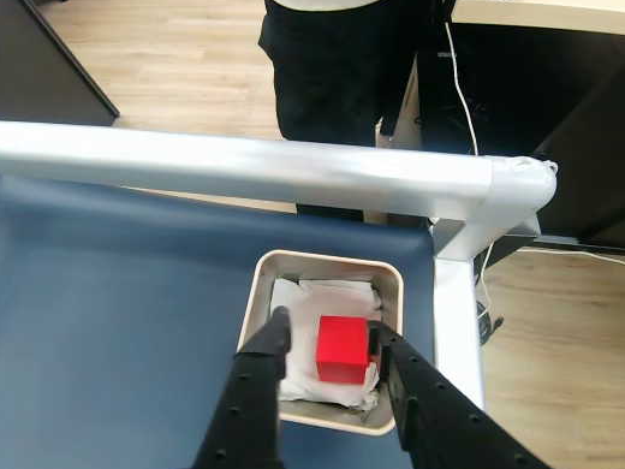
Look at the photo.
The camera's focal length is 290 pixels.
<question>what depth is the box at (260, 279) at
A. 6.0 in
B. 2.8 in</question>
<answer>A.</answer>
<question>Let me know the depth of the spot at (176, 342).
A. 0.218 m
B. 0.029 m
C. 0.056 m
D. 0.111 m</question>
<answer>A.</answer>
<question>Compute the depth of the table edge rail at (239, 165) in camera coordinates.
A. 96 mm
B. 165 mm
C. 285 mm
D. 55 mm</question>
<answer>B.</answer>
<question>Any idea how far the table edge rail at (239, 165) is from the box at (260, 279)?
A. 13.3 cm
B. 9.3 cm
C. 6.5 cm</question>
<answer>C.</answer>
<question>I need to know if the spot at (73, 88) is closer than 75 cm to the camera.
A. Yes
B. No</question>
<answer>B.</answer>
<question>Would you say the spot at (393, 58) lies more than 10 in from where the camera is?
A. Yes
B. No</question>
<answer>A.</answer>
